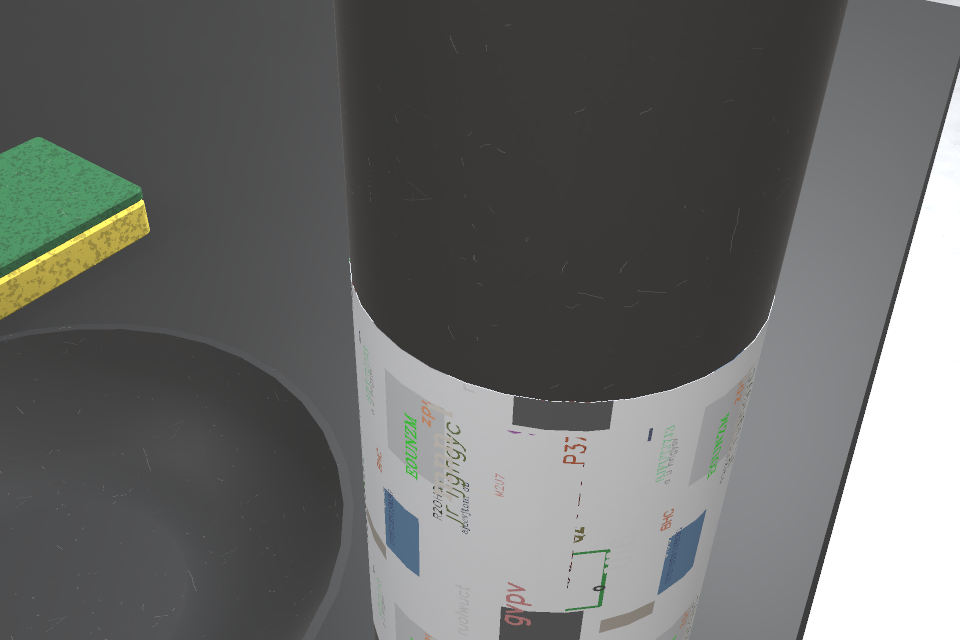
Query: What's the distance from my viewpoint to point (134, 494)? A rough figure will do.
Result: 0.37 m
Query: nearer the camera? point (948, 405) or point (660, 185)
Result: point (660, 185)
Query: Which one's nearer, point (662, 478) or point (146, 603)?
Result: point (662, 478)
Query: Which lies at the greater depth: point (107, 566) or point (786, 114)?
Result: point (107, 566)
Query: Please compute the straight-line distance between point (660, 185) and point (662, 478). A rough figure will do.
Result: 0.07 m
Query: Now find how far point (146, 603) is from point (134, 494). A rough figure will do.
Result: 0.05 m
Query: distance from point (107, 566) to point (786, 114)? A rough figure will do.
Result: 0.27 m
